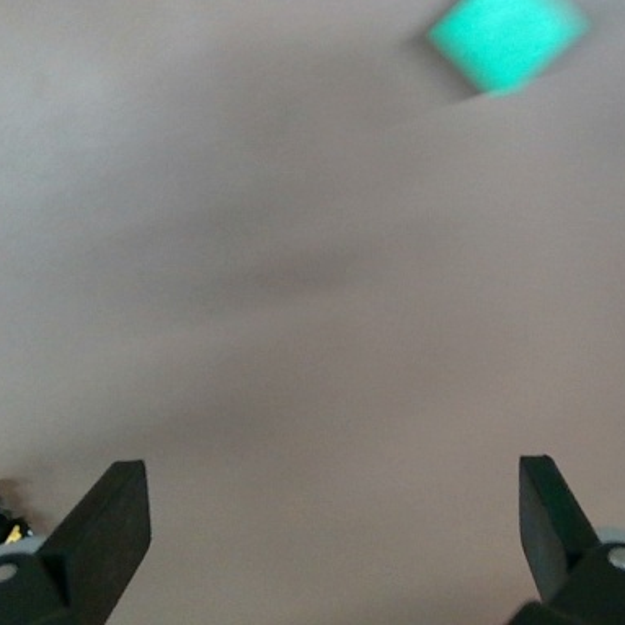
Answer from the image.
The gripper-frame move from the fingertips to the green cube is 0.079 m to the right, 0.146 m up and 0.164 m forward.
